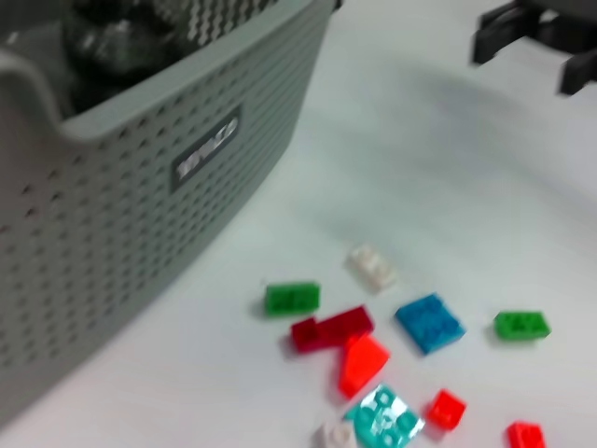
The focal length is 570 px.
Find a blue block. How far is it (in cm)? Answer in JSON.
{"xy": [428, 321], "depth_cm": 34.8}
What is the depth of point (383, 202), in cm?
42.6
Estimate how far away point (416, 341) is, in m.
0.345
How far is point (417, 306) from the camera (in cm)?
35.4
